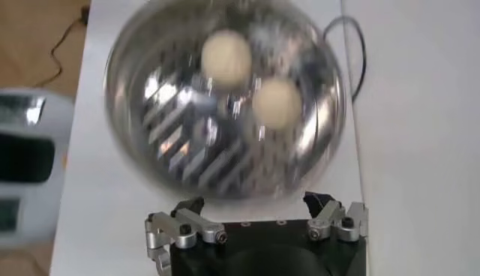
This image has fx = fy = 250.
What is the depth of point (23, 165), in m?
0.81
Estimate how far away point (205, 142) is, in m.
0.35
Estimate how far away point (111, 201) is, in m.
0.45
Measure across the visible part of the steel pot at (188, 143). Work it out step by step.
Actual span ≈ 29.4 cm
Opposite edges: (106, 101), (344, 101)
Span in the image = 344 - 106 = 238 px
